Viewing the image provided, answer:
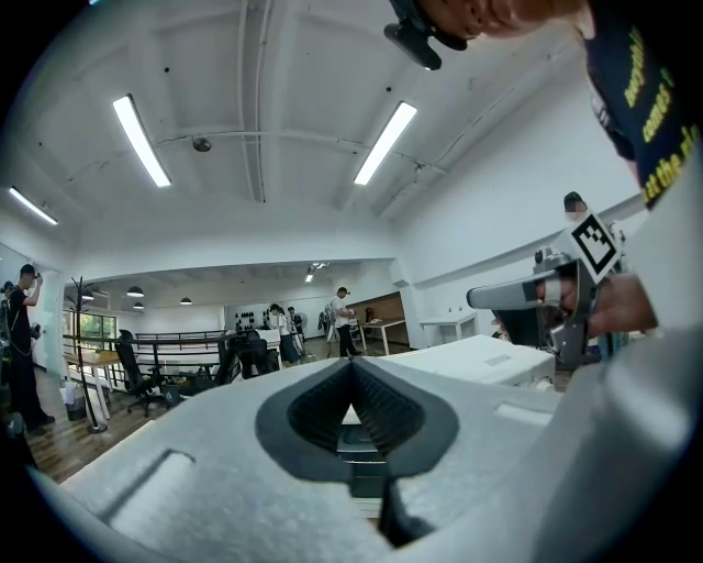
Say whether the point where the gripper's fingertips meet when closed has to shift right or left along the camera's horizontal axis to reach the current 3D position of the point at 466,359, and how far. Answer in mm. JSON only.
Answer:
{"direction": "right", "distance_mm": 227}

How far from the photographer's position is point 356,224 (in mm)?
3452

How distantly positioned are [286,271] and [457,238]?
4616 millimetres

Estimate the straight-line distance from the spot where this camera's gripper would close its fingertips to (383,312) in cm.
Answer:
485.4

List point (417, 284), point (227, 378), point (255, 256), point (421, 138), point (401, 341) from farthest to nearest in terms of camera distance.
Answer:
1. point (401, 341)
2. point (417, 284)
3. point (255, 256)
4. point (421, 138)
5. point (227, 378)

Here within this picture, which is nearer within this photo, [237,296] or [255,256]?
[255,256]

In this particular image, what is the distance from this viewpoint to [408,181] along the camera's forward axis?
2.635 metres

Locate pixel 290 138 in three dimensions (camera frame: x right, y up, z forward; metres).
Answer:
(-0.823, 1.913, 1.792)

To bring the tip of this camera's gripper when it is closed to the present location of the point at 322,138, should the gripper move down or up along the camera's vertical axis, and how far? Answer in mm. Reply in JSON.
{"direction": "up", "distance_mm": 1591}

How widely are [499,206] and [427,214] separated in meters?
1.315

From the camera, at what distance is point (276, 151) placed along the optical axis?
6.268ft

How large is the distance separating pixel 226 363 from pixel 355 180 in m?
2.877

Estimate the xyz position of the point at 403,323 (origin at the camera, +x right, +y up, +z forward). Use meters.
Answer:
(1.318, -1.144, 3.976)

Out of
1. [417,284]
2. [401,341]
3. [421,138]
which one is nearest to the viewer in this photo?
[421,138]

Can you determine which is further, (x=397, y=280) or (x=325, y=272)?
(x=325, y=272)

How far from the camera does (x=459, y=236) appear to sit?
7.786ft

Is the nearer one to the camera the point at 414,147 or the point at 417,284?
the point at 414,147

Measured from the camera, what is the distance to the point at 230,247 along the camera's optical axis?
2.416 m

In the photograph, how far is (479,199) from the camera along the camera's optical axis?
196.0 cm

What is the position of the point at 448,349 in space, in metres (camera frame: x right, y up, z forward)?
(0.246, -0.179, 0.365)

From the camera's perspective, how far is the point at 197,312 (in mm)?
3736

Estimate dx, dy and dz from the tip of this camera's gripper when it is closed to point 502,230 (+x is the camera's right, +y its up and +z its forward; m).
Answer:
(2.051, 0.705, 1.639)

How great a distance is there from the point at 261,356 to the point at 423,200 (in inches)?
151.02

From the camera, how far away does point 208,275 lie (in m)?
3.633

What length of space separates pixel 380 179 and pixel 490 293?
3265mm

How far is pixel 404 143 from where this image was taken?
1.989m

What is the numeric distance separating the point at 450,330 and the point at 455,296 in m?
0.674
